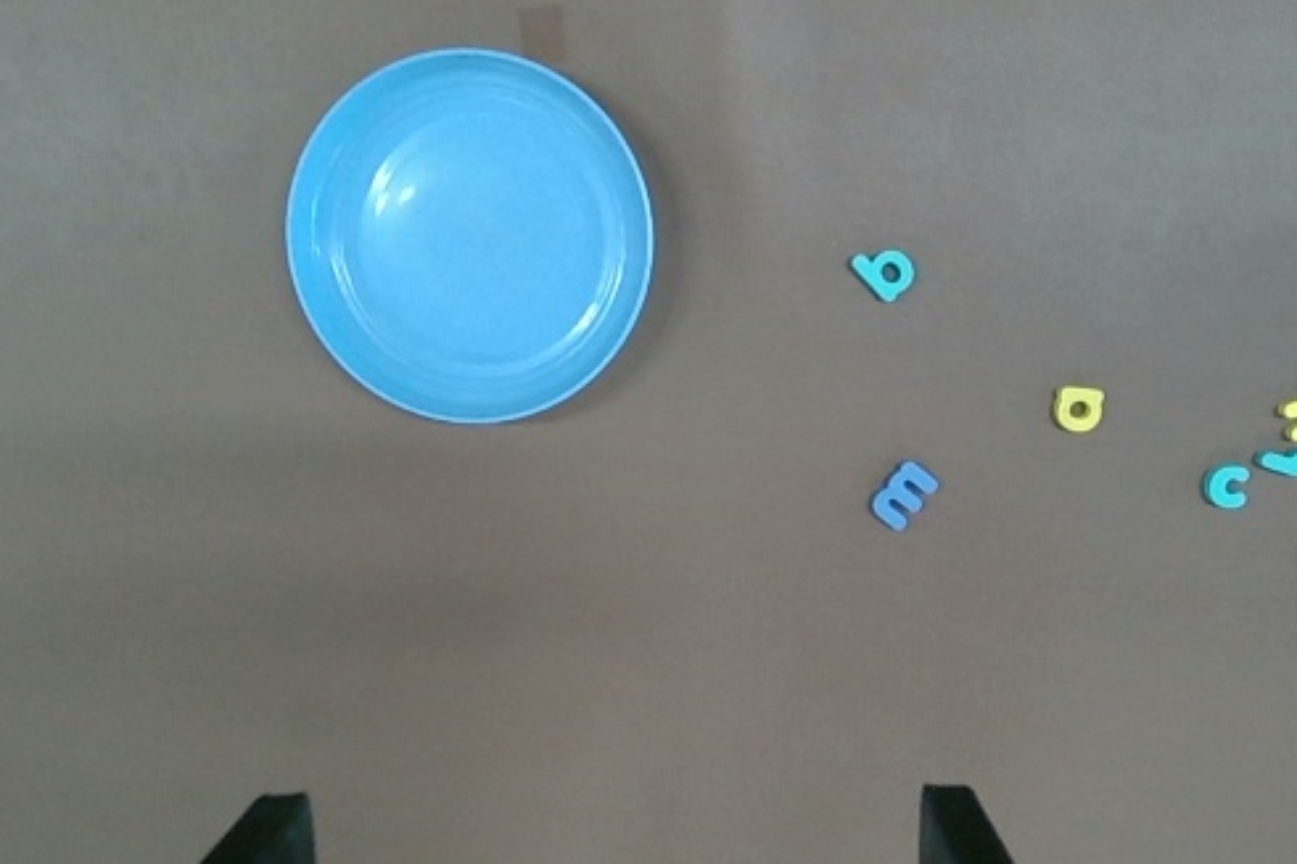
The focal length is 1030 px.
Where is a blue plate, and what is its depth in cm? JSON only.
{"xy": [471, 231], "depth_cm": 56.6}
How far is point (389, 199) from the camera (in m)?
0.56
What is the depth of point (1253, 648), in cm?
59.9
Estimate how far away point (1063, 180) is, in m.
0.56
